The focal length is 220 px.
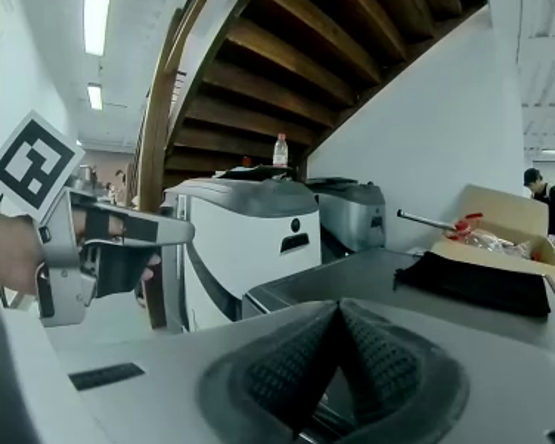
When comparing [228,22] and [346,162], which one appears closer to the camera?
[228,22]

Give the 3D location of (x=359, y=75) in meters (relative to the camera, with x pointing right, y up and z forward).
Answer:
(0.554, 1.083, 1.352)

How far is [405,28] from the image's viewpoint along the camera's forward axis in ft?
3.288

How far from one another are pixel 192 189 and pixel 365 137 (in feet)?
4.501

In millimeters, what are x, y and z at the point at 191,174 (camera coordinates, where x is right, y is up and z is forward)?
(-742, 382, 1909)

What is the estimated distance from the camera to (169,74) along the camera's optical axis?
1394 millimetres

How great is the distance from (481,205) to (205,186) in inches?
59.09

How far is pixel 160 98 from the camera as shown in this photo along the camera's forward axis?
1415mm

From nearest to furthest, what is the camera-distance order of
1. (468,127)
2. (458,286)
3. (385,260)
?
(458,286) < (385,260) < (468,127)

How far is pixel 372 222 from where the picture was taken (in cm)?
126.1

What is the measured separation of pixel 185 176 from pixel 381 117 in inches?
65.94

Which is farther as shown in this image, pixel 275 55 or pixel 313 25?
pixel 275 55

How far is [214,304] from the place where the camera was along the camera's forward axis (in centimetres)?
76.8

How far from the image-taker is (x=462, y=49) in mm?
904

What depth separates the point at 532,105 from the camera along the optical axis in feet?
5.051

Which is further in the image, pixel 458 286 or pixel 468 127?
pixel 468 127

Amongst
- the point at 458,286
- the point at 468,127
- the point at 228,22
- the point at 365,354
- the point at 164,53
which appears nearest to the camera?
the point at 365,354

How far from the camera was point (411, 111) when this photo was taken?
1.289 meters

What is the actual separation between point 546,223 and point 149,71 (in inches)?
168.18

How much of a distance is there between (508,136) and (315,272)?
150.2 cm

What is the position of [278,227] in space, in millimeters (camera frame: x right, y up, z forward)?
(2, -21, 787)

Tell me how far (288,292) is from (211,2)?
6.417ft

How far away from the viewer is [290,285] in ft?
1.618
